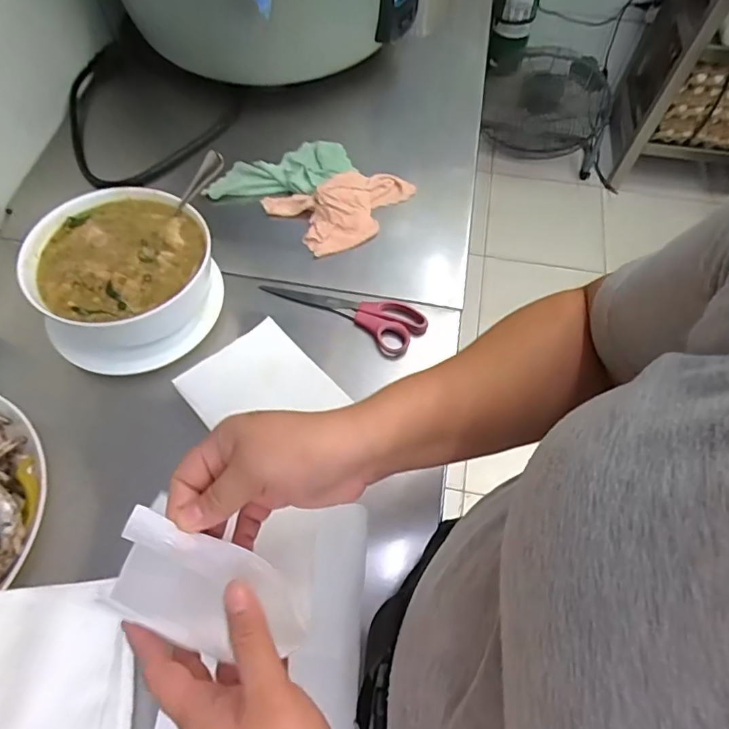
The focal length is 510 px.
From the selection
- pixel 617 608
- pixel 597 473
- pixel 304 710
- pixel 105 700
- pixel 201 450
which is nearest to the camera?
pixel 617 608

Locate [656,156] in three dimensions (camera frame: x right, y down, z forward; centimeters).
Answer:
(100.6, -71.6, 176.3)

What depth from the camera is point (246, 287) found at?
1.998 feet

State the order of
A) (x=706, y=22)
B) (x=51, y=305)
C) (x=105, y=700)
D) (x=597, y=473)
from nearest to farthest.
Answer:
(x=597, y=473) → (x=105, y=700) → (x=51, y=305) → (x=706, y=22)

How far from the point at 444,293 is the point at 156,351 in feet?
1.104

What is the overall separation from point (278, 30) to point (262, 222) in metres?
0.234

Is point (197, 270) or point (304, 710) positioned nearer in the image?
point (304, 710)

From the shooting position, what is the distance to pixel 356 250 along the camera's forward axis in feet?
2.079

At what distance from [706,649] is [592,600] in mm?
33

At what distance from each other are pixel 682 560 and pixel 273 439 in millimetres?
196

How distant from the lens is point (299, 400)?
54.5 cm

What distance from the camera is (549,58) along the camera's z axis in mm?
1547

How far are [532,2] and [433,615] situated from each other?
72.24 inches

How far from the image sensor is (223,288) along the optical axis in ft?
1.957

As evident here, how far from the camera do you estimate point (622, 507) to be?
173mm

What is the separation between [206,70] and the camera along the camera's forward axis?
0.724 m

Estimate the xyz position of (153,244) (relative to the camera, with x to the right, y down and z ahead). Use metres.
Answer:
(-0.224, -0.127, 0.543)

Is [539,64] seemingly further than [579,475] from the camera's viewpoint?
Yes

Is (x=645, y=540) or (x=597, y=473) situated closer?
(x=645, y=540)

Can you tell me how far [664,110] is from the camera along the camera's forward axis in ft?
5.310

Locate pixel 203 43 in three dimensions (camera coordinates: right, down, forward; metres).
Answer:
(-0.214, -0.427, 0.680)

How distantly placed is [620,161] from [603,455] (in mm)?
1936

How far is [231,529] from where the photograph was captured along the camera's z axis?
33.0 centimetres
